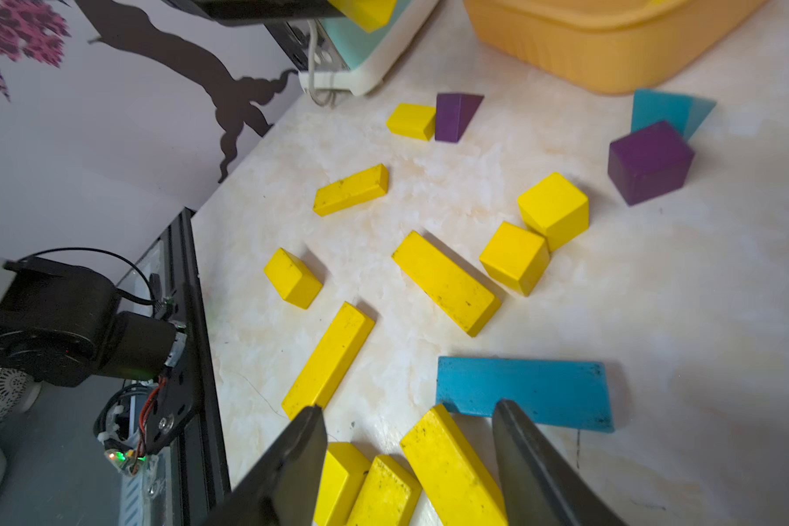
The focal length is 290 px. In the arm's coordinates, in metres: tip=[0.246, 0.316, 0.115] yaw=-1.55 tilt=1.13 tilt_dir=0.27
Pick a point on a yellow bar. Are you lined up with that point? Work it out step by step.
Yellow bar: at (453, 469)
Going straight down, the gripper lands at: (490, 443)
Error right in the picture ≈ -0.015 m
Error up in the picture ≈ -0.012 m
Picture right, in the arm's axes = (cos(yaw), sin(yaw)) = (cos(-1.55), sin(-1.55)) = (0.021, -1.000)
Picture up, in the arm's axes = (-sin(yaw), cos(yaw)) = (1.000, 0.021)
Move = error right * picture right + error up * picture up = -0.015 * (0.021, -1.000) + (-0.012) * (1.000, 0.021) = (-0.012, 0.015) m
Goal = tip + move = (0.246, 0.316) + (-0.012, 0.015) = (0.234, 0.331) m
Distance to move = sqrt((-0.012)^2 + 0.015^2) = 0.019 m
Lined up (within 0.02 m)? 0.019 < 0.02, so yes
